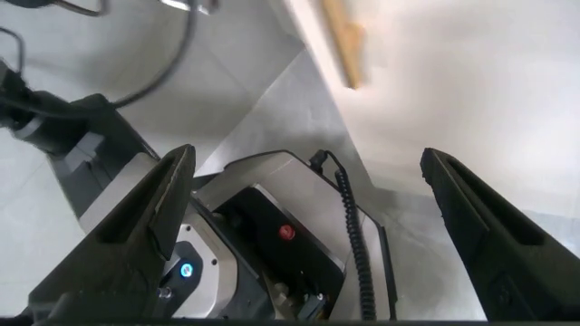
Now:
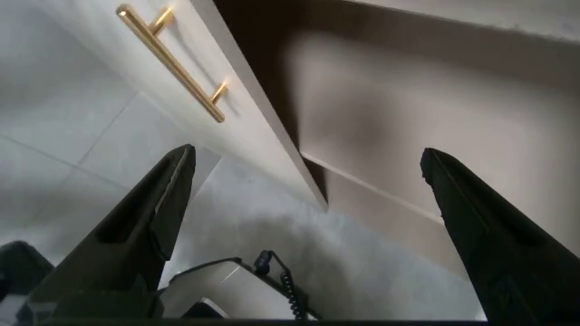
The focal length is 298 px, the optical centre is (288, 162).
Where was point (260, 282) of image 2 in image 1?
[314, 175]
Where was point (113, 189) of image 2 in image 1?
[182, 72]
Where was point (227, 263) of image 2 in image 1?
[283, 154]
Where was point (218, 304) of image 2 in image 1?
[268, 190]
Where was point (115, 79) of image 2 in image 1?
out of view
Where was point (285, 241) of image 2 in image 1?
[342, 150]
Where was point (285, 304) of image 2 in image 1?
[337, 198]
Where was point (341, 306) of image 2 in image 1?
[390, 218]
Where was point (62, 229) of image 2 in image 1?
[135, 100]
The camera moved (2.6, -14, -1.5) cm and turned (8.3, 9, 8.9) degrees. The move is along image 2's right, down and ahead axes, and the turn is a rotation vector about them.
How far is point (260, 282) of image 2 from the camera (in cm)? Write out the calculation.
In image 1: (314, 175)
Lens distortion: small
Without the rotation = (314, 175) rotated by (-8.3, -9, -8.9) degrees = (272, 218)
Parallax in y = 218 − 282 = -64 px
Pixels from centre = 218 − 162 = 56 px
Depth = (focal length × move down − pixels from centre × move ahead) / parallax = (298 × (-14) − 56 × (-1.5)) / (-64) = (-4172 − (-84)) / (-64) = -4088 / (-64) = 63.9 cm
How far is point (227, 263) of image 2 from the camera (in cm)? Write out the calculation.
In image 1: (283, 154)
Lens distortion: small
Without the rotation = (283, 154) rotated by (-8.3, -9, -8.9) degrees = (238, 202)
Parallax in y = 202 − 263 = -61 px
Pixels from centre = 202 − 162 = 40 px
Depth = (focal length × move down − pixels from centre × move ahead) / parallax = (298 × (-14) − 40 × (-1.5)) / (-61) = (-4172 − (-60)) / (-61) = -4112 / (-61) = 67.4 cm
